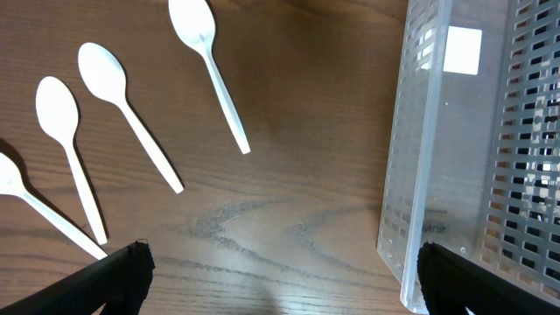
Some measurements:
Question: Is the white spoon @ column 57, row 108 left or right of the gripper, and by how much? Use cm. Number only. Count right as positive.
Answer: -21.6

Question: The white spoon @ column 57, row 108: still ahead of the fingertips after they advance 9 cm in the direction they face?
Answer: yes

